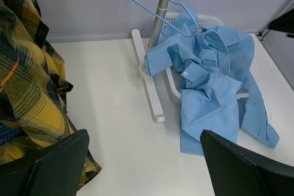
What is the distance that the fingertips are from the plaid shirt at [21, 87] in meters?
0.144 meters in a straight line.
